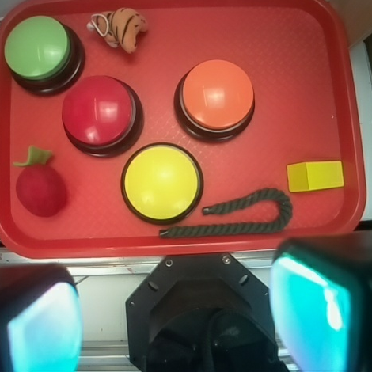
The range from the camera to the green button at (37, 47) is 26 cm.
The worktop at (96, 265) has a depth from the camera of 29 cm.
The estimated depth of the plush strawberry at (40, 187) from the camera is 26 cm.
